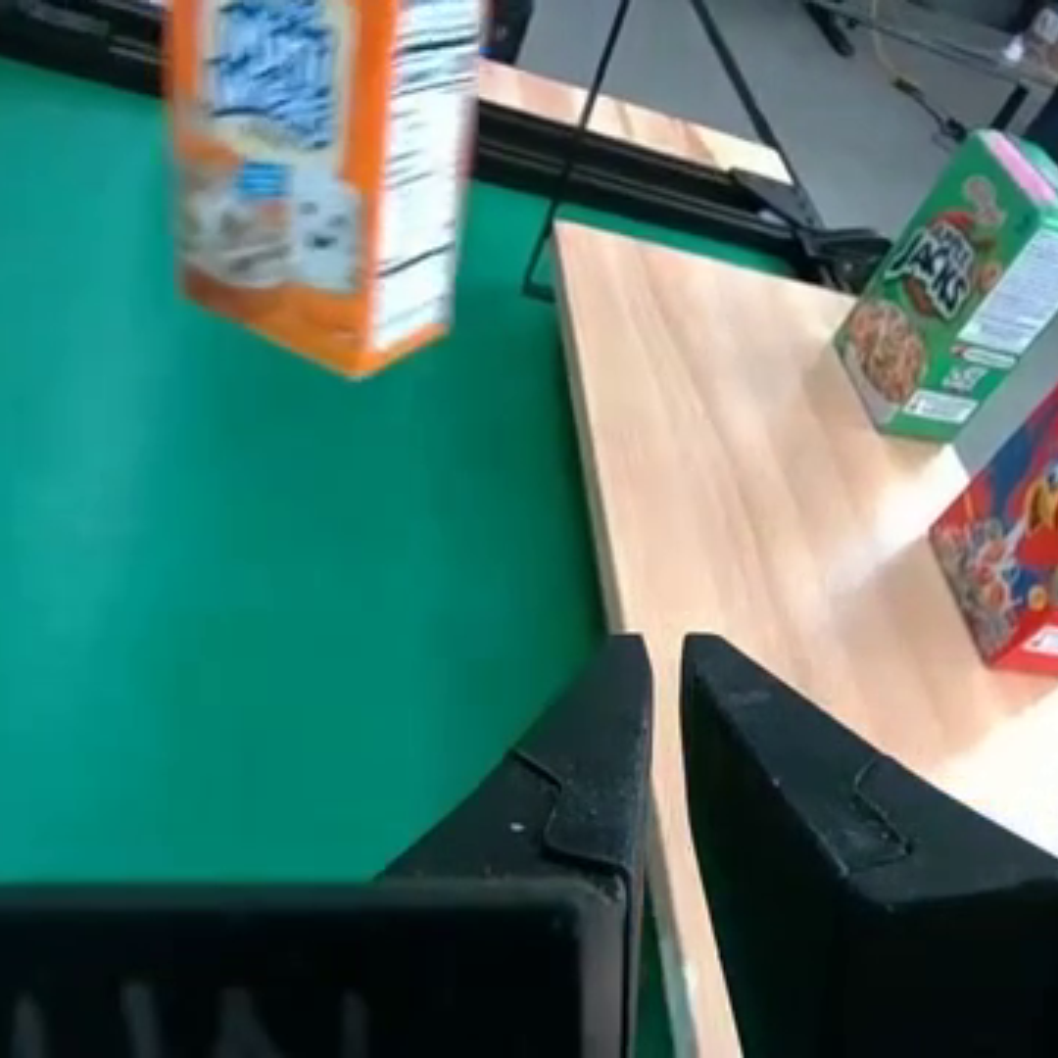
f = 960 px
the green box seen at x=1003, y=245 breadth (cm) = 7.5
